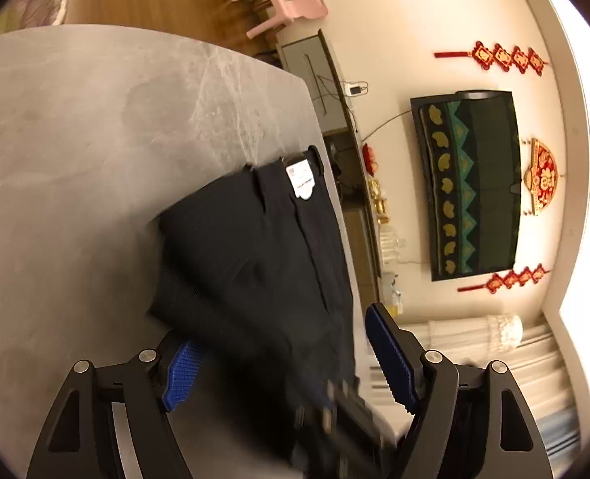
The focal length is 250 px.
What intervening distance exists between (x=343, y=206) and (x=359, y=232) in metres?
0.23

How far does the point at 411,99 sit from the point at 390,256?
1302 millimetres

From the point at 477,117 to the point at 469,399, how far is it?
195.2 cm

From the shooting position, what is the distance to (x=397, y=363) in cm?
7.6

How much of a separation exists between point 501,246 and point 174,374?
93.30 inches

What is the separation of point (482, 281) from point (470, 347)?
0.67m

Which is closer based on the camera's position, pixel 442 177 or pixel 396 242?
pixel 442 177

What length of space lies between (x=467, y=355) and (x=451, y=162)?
1896 millimetres

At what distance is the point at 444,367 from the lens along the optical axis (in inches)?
2.51

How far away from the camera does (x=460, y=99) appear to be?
125.3 cm

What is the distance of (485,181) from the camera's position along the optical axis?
143.2 centimetres

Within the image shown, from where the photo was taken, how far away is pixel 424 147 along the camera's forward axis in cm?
152.0

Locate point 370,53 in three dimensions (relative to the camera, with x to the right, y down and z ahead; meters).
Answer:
(0.559, -1.355, 1.387)

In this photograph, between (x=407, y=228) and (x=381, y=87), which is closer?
(x=381, y=87)

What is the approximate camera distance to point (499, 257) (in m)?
1.64

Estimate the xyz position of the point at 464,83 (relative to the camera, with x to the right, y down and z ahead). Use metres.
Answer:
(1.250, -1.139, 1.244)

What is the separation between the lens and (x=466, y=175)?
1.47 meters

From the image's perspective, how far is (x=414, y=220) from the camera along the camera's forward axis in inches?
74.89

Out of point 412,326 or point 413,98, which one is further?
point 412,326

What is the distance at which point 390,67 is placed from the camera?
1399 millimetres

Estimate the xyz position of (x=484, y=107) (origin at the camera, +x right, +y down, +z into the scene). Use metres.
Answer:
(1.356, -0.937, 1.204)
